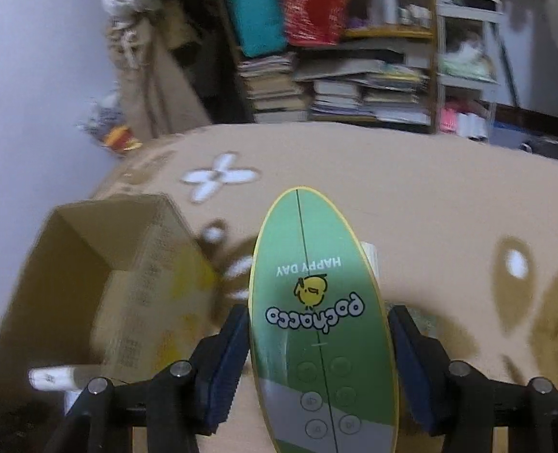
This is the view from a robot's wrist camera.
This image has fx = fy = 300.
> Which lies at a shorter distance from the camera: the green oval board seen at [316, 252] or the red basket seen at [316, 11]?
The green oval board.
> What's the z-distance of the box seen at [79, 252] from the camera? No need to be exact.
It's roughly 0.25 m from the lens.
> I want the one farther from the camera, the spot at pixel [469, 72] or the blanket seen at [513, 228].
The spot at pixel [469, 72] is more distant.
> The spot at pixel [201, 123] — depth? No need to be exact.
Its depth is about 1.07 m.
